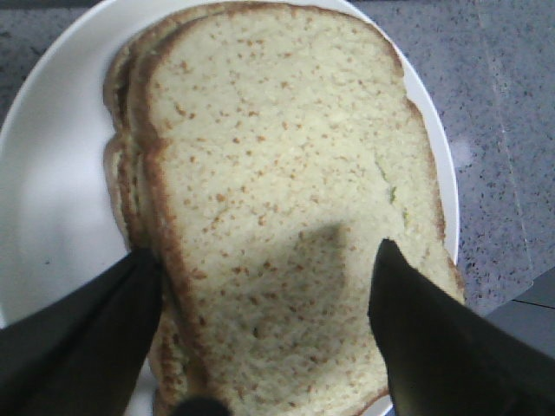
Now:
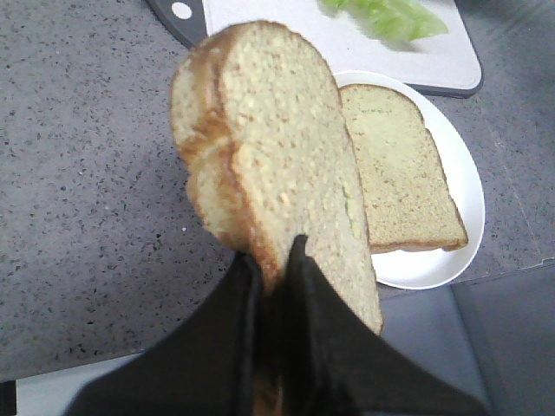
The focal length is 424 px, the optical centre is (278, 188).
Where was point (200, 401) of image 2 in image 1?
on the gripper
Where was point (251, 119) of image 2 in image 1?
moved
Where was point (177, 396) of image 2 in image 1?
on the gripper
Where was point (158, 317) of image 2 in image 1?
out of view
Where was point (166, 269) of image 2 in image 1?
out of view
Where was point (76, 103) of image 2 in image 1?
out of view
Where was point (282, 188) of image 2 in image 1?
moved
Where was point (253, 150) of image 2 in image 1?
moved
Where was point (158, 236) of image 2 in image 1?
out of view
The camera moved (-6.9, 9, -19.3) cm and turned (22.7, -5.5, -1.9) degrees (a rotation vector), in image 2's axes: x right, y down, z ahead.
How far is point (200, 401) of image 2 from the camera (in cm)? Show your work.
In image 1: it moves with the camera, so can't triangulate
Depth ≈ 5.4 cm
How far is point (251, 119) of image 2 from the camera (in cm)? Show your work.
In image 1: it moved, so can't triangulate
Depth ≈ 11.7 cm
